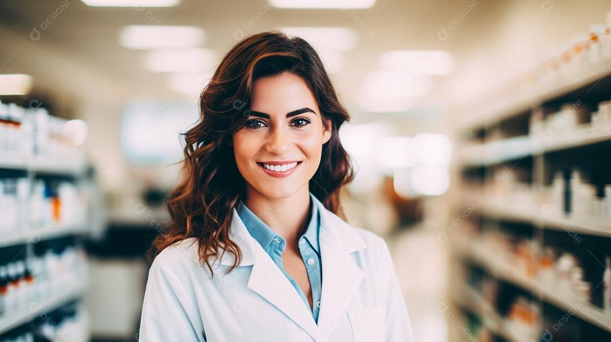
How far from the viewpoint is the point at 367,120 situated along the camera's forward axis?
1118 cm

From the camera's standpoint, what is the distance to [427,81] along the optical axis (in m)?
7.24

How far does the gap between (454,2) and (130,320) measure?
4.53m

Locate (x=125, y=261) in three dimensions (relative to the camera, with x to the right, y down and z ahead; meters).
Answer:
(-1.88, 0.94, 4.19)

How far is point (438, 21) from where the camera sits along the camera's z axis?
4.41 metres

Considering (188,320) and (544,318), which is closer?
(188,320)

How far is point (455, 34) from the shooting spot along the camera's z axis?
15.6 ft

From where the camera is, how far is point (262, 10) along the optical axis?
4102 millimetres

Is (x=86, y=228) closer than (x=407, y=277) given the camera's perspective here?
Yes

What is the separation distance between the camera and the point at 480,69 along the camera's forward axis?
514cm

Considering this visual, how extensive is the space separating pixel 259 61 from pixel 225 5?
321cm

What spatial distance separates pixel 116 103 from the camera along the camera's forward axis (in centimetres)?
784

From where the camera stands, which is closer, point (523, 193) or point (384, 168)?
point (523, 193)

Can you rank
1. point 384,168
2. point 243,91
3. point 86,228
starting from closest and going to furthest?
point 243,91 < point 86,228 < point 384,168

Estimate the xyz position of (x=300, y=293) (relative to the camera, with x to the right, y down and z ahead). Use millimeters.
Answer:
(-14, 364, 1196)

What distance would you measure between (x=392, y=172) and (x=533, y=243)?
9190 millimetres

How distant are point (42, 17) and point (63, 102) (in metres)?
0.96

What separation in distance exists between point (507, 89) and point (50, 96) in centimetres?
447

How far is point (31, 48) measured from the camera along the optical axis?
4.93 m

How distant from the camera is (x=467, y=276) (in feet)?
14.8

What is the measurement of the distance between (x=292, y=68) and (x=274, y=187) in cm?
37

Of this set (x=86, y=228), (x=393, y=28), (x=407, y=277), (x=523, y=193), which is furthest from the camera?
(x=407, y=277)

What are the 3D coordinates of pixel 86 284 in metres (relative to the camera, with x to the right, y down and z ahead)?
(-1.87, 0.97, 3.44)
